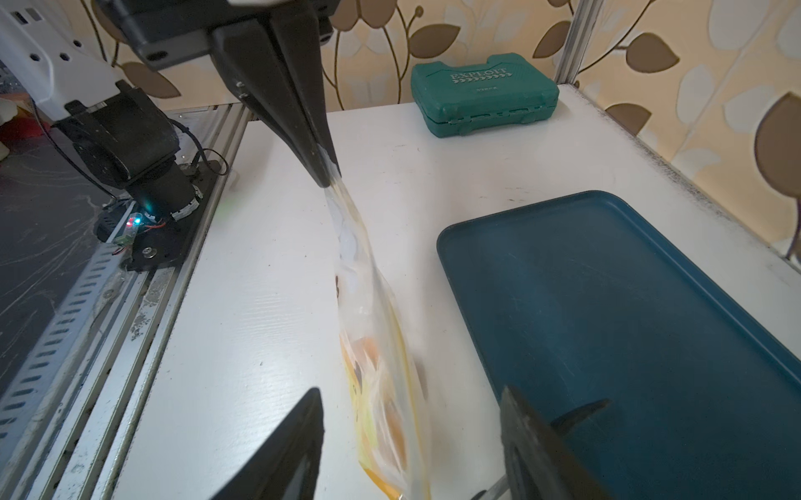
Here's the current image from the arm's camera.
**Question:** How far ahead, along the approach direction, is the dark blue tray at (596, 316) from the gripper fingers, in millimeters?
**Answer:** 163 millimeters

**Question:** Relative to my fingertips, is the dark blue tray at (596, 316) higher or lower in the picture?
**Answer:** higher

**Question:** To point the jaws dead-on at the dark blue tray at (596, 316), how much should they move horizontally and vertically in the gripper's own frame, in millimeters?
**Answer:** 190 millimeters right, then 100 millimeters down

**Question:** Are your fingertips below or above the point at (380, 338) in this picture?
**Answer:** below

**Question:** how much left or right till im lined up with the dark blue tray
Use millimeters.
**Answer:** 190 millimeters right

